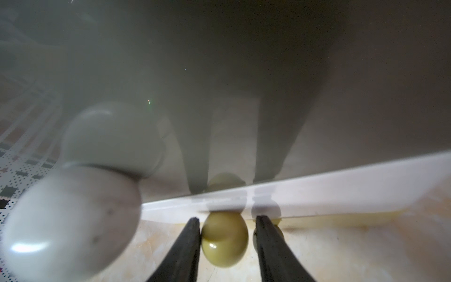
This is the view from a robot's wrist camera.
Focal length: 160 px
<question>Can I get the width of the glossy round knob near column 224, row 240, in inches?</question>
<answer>1.0</answer>
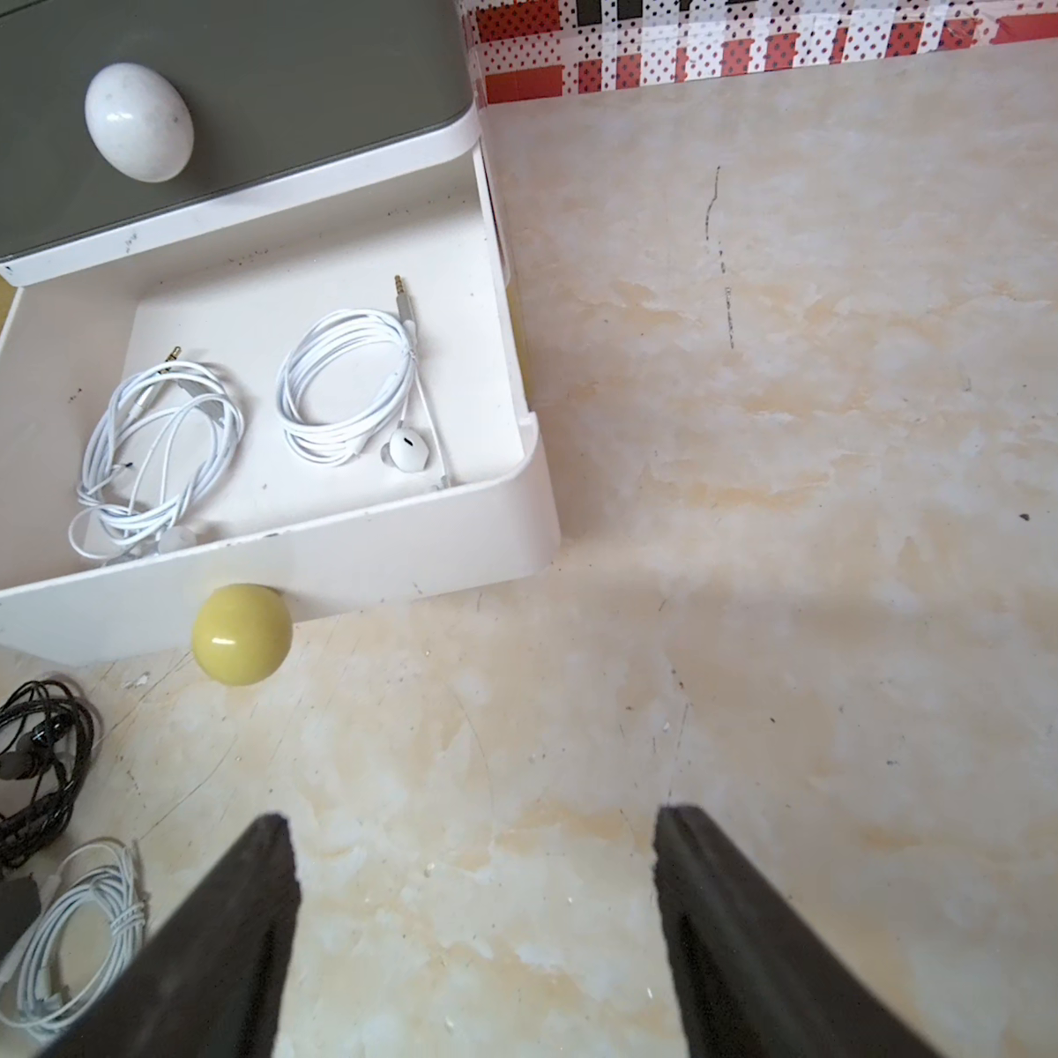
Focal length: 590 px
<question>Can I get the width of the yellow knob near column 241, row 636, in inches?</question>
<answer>1.1</answer>
